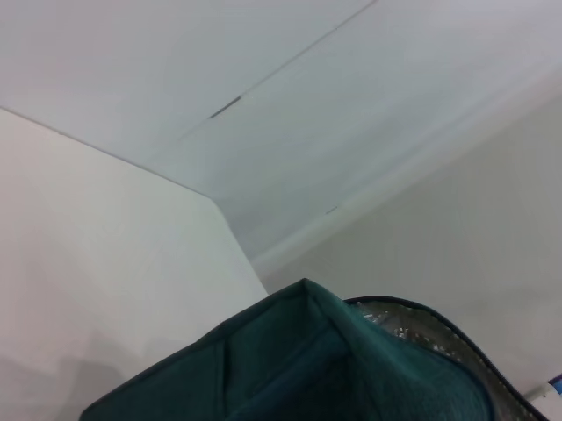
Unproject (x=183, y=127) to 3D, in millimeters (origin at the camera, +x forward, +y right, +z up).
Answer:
(598, -103, 96)

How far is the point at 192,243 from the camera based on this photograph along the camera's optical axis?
650 mm

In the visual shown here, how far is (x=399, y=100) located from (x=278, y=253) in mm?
717

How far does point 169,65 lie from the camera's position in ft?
1.599

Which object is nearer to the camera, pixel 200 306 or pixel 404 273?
pixel 200 306

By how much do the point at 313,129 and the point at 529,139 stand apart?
1063mm

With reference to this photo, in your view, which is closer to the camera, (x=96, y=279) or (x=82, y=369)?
(x=82, y=369)

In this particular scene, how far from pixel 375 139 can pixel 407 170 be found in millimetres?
432

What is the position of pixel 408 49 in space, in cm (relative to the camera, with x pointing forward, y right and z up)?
(72.6, 17.9, 22.2)

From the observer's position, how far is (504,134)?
5.299 feet

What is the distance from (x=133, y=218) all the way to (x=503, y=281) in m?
1.352

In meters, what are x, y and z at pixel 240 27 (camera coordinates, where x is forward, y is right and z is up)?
(0.493, -0.033, 0.171)

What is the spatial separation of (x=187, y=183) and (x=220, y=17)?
1.021 ft

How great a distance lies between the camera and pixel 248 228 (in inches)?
43.00

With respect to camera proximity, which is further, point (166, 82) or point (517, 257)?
point (517, 257)

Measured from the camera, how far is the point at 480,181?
5.323 feet

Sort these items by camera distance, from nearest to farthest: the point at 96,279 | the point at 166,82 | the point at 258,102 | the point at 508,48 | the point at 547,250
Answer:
the point at 96,279, the point at 166,82, the point at 258,102, the point at 508,48, the point at 547,250

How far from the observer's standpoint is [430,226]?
1646mm

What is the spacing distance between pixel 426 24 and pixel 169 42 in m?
0.373

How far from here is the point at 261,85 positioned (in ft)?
1.988

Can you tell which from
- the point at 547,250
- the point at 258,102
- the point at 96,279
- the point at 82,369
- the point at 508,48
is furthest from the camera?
the point at 547,250

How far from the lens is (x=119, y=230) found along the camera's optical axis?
0.494 meters

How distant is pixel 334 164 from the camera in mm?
1012
